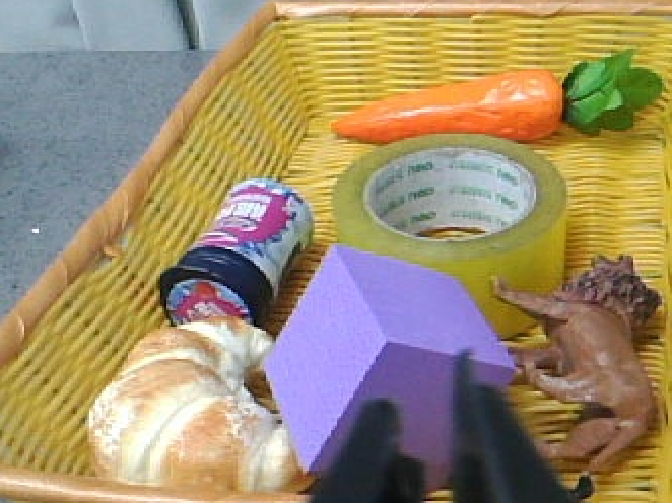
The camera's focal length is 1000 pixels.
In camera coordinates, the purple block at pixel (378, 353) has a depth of 13.0 inches.
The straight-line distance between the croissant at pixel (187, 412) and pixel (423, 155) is 7.7 inches.
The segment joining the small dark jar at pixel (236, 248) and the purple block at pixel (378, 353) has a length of 5.5 inches.
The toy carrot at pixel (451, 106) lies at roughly 22.2 inches from the camera.
